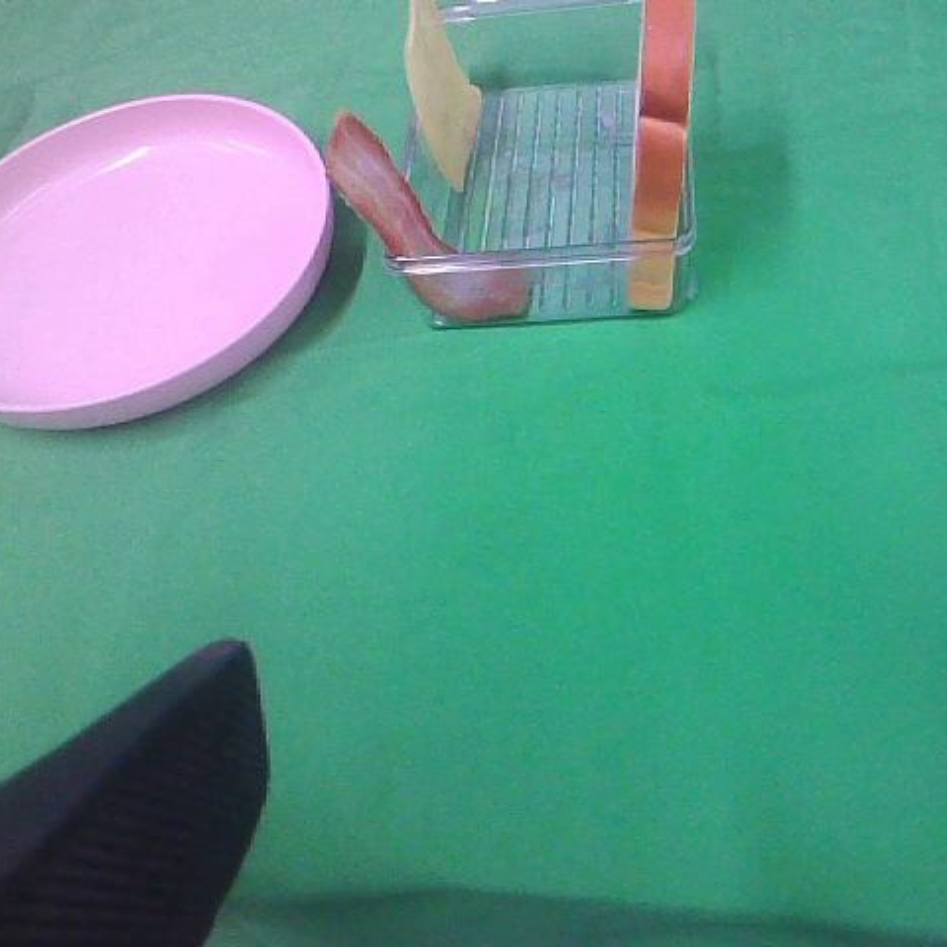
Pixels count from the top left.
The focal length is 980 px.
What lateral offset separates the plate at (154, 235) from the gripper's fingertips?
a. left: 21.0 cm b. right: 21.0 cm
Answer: a.
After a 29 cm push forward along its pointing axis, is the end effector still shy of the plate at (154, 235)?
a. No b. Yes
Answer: b.
